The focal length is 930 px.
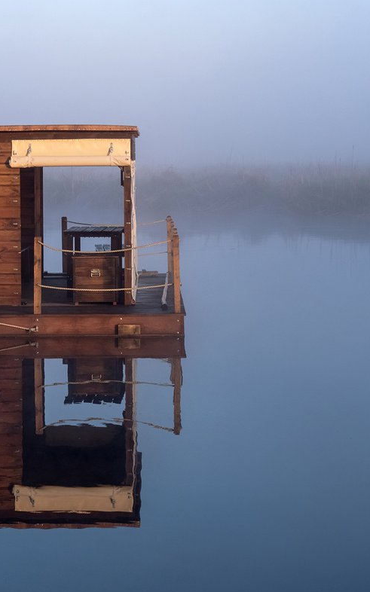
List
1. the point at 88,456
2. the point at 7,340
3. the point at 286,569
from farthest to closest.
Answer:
the point at 7,340 → the point at 88,456 → the point at 286,569

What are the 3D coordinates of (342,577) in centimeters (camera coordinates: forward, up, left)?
(538, -163, -91)

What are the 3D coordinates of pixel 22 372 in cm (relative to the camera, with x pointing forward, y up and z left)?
(1066, -88, 187)

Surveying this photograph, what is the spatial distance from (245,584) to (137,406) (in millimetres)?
4231

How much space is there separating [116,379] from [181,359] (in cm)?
135

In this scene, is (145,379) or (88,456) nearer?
(88,456)

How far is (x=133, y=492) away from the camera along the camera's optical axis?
22.1 feet

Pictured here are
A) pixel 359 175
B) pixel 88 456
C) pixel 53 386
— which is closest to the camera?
pixel 88 456

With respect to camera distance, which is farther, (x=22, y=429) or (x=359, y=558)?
(x=22, y=429)

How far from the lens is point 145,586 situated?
17.3 ft

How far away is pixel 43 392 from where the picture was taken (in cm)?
990

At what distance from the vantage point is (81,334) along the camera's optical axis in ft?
40.5

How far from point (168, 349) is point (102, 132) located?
9.93 feet

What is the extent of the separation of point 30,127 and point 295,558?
27.2ft

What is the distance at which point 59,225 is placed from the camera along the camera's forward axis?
4287 centimetres

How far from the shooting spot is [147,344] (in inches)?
477

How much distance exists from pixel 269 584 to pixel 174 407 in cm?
416

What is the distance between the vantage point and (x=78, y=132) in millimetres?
12333

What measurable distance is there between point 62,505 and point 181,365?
495 centimetres

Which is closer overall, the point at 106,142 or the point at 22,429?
the point at 22,429

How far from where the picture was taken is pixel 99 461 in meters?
7.47

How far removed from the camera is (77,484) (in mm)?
6854

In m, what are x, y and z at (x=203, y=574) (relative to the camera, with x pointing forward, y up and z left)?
(5.42, -1.63, -0.11)
